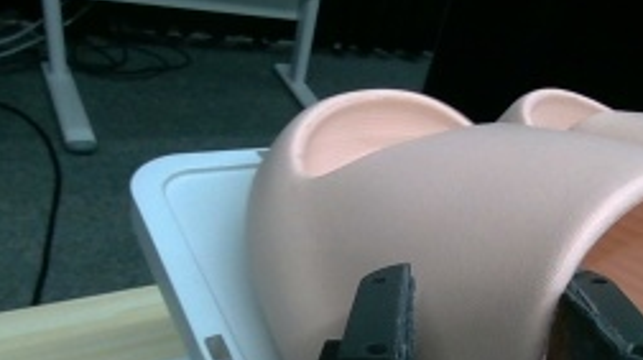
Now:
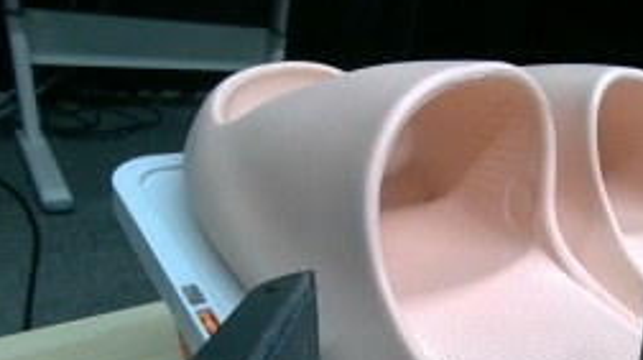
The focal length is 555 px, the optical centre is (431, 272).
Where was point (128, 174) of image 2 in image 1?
[149, 178]
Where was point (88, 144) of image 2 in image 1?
[113, 82]
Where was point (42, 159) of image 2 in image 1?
[66, 96]
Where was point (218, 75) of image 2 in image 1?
[249, 20]
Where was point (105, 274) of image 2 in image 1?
[124, 220]
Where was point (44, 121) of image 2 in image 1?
[71, 56]
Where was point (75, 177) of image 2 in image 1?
[99, 117]
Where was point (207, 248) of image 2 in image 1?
[236, 283]
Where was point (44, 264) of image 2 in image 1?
[64, 205]
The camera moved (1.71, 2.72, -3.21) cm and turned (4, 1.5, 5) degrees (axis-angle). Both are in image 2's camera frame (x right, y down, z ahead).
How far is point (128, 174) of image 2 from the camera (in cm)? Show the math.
Match in image 1: (149, 178)
Lens distortion: small
Without the rotation = (149, 178) rotated by (-4, -1.5, -5) degrees = (127, 242)
Disparity in y = 242 − 174 = 68 px
Pixels from centre = 242 − 272 = -30 px
Depth = (focal length × move down − pixels from centre × move ahead) / disparity = (555 × 2.72 − (-30) × (-3.21)) / 68 = (1509.6 − 96.3) / 68 = 1413.3 / 68 = 20.8 cm
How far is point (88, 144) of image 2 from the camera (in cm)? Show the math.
Match in image 1: (113, 82)
Lens distortion: small
Without the rotation = (113, 82) rotated by (-4, -1.5, -5) degrees = (86, 150)
Disparity in y = 150 − 144 = 6 px, too small to triangulate
Depth ≈ 173.6 cm
